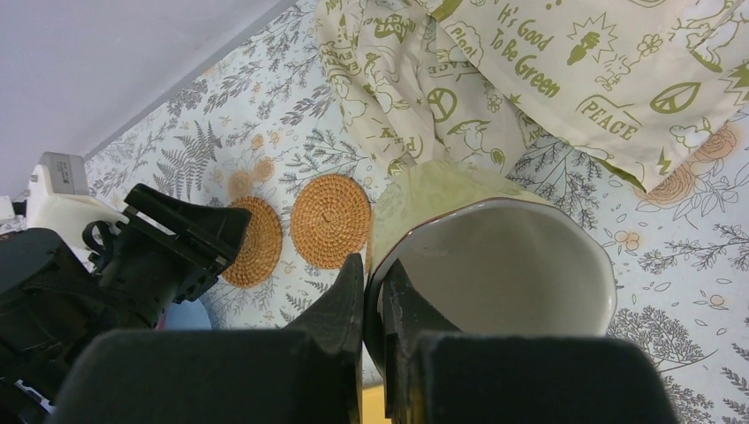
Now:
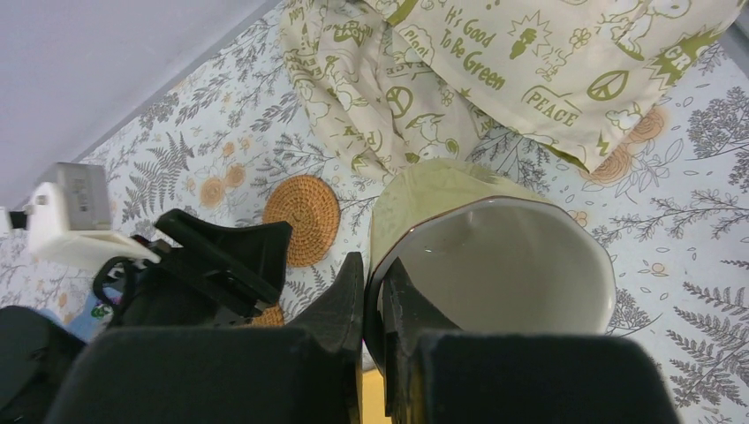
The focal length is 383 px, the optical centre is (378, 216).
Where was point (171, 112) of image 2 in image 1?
[200, 100]
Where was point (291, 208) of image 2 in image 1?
[320, 208]
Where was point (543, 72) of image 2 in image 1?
[603, 81]
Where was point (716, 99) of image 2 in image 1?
out of view
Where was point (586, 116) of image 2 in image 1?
[647, 130]
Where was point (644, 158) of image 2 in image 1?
[710, 179]
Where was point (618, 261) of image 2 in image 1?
[671, 289]
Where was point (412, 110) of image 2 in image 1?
[456, 115]
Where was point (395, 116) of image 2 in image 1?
[436, 120]
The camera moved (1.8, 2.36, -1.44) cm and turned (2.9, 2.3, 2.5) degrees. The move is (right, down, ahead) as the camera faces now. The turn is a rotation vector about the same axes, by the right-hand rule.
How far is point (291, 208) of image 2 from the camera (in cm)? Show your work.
Match in image 1: (320, 208)
Lens distortion: small
Without the rotation = (320, 208) rotated by (-2.9, -2.3, -2.5) degrees = (304, 230)
Shift in y = 230 - 208 = 22 px
Pixels from centre = 230 - 216 = 14 px
Depth = (focal length × move down - pixels from centre × move ahead) / shift = (383 × 2.36 - 14 × (-1.44)) / 22 = (903.88 - (-20.16)) / 22 = 924.04 / 22 = 42.0 cm
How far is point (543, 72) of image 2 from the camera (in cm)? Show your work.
Match in image 1: (603, 81)
Lens distortion: small
Without the rotation = (603, 81) rotated by (-2.9, -2.3, -2.5) degrees = (574, 96)
Shift in x = 574 - 543 = 31 px
Pixels from centre = 574 - 378 = 196 px
Depth = (focal length × move right - pixels from centre × move ahead) / shift = (383 × 1.8 - 196 × (-1.44)) / 31 = (689.4 - (-282.24)) / 31 = 971.64 / 31 = 31.3 cm
